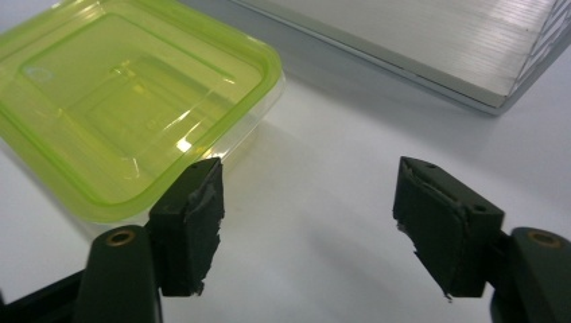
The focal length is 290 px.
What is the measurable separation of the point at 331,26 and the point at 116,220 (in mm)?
180

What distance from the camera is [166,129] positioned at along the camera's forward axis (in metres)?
0.175

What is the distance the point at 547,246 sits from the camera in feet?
0.198

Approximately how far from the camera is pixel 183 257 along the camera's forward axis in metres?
0.068

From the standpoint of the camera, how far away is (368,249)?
0.144 meters

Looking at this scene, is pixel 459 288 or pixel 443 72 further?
pixel 443 72

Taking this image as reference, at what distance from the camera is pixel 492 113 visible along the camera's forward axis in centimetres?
17.7

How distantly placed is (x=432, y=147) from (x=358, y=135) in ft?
0.141

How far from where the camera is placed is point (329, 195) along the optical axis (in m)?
0.159

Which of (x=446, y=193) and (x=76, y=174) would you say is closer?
(x=446, y=193)

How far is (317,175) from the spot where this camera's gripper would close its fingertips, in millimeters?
54

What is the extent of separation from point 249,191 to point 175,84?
8.9 centimetres

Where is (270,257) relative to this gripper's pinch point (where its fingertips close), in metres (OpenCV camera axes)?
(-0.016, 0.041, 0.032)

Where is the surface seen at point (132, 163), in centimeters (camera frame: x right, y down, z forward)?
(-8.6, 0.1, 16.5)

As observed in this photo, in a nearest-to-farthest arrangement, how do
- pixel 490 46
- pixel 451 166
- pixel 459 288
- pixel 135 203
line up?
1. pixel 459 288
2. pixel 135 203
3. pixel 451 166
4. pixel 490 46

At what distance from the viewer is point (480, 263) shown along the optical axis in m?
0.069

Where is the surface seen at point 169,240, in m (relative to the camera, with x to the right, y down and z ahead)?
(-0.027, 0.018, 0.067)

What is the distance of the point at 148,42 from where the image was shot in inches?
8.19

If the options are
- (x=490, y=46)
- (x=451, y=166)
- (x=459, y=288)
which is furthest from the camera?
(x=490, y=46)

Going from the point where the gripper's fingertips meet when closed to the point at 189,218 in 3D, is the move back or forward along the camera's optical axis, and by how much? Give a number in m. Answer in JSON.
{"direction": "back", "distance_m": 0.045}

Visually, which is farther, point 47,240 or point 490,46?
point 490,46

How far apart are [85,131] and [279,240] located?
134 millimetres

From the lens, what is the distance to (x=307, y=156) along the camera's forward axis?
0.172 m

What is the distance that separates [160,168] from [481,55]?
0.207 meters

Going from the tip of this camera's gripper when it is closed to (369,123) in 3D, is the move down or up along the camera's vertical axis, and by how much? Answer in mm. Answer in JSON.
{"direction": "up", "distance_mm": 30}

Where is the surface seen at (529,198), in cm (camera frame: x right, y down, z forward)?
(12.8, 2.0, 15.2)

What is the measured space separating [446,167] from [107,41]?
0.794ft
